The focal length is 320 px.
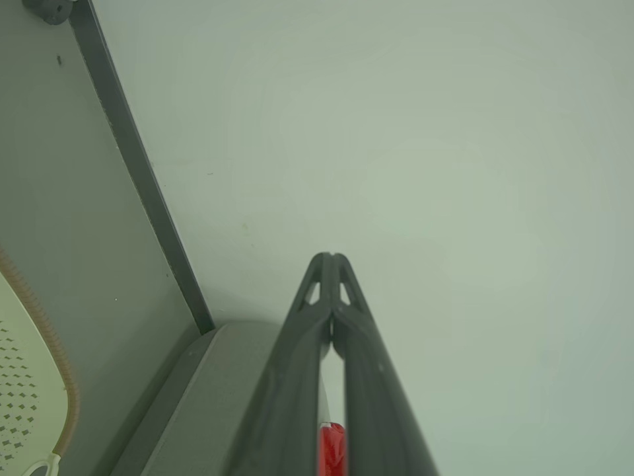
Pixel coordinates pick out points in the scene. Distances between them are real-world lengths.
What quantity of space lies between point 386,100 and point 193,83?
340 millimetres

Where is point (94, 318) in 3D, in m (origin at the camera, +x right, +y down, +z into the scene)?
(-0.402, 0.146, 0.573)

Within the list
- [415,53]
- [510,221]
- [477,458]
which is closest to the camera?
[415,53]

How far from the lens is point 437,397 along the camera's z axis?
892 millimetres

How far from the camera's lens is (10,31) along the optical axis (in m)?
0.45

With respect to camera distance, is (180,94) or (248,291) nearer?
(180,94)

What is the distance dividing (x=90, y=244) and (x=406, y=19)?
65.1 centimetres

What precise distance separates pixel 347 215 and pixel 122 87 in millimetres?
483

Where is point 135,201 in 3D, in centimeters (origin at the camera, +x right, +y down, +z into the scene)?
(-38.6, -7.8, 69.1)

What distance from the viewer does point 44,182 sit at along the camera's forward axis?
49.6cm

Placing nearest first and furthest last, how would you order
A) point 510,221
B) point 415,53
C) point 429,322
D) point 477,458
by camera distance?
point 415,53
point 510,221
point 429,322
point 477,458

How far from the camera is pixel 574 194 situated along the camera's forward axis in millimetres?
568

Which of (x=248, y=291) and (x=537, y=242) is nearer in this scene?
(x=537, y=242)

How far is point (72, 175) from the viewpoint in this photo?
546mm

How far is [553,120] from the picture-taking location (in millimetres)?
520

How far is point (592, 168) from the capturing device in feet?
1.78

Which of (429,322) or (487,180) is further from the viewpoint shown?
(429,322)

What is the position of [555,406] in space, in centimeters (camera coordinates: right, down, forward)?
(65.7, 46.3, 82.0)

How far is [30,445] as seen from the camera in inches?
13.30

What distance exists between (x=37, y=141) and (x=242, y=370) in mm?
542

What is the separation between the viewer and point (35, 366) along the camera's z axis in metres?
0.36

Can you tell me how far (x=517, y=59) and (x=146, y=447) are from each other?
90.7 centimetres

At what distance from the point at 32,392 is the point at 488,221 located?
0.76 metres
